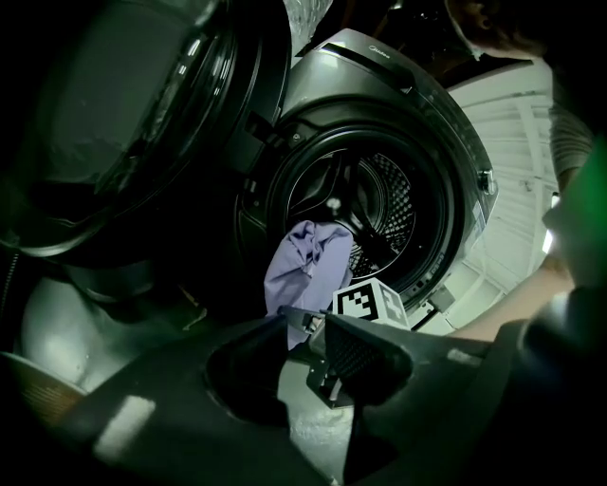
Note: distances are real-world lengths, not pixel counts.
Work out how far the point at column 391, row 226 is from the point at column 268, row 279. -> 58.6cm
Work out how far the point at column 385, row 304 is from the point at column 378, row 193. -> 64.7cm
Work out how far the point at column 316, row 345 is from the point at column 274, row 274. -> 14.3cm
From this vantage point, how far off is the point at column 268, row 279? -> 26.3cm
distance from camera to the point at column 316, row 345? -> 16.0cm
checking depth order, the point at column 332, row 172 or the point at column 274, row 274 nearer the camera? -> the point at column 274, row 274
